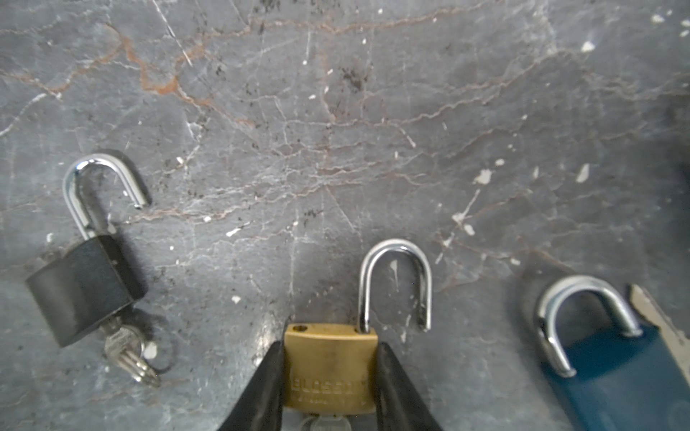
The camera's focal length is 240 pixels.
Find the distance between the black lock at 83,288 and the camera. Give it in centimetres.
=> Estimated at 9.1 centimetres.
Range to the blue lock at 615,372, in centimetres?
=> I'd say 8.0 centimetres.
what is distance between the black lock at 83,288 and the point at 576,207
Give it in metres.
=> My estimate is 0.191 metres.
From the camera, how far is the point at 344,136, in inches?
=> I'd estimate 3.8 inches.
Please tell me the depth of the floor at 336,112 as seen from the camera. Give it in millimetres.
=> It's 97 millimetres away.
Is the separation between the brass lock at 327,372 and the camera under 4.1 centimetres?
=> nope
